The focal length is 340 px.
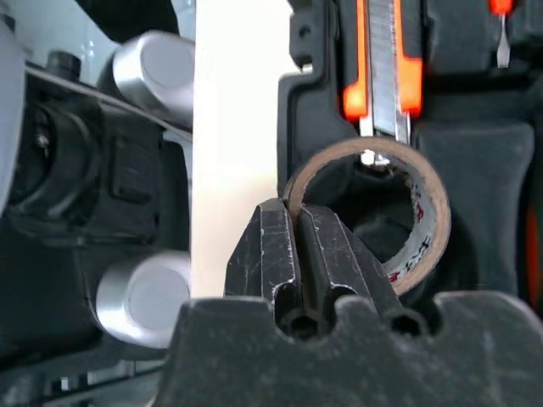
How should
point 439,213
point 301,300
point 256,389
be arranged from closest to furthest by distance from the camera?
point 256,389
point 301,300
point 439,213

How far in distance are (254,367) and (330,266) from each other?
0.027m

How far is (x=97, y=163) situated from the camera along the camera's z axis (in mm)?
268

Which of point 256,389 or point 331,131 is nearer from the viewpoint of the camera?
point 256,389

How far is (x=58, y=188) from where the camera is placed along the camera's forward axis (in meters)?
0.249

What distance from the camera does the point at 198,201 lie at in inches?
6.56

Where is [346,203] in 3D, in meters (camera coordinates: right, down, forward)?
(0.027, 0.001, 0.113)

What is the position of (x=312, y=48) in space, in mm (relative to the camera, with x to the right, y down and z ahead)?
(18, -60, 133)

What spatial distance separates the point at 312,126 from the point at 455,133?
0.162ft

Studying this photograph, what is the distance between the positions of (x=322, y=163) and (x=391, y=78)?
0.054 m

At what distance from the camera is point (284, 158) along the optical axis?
0.128 meters

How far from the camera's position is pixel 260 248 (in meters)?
0.069

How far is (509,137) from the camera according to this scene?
10.6cm

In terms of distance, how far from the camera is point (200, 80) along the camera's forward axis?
0.180 m

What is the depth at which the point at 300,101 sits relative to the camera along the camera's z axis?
0.134 m

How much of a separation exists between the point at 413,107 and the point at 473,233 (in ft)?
0.159

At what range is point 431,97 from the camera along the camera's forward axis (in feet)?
0.417

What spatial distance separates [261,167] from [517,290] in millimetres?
104

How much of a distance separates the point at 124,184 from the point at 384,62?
231 mm

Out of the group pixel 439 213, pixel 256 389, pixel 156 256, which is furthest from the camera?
pixel 156 256

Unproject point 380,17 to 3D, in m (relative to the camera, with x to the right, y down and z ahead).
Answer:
(0.044, -0.070, 0.129)

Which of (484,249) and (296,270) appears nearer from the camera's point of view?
(296,270)
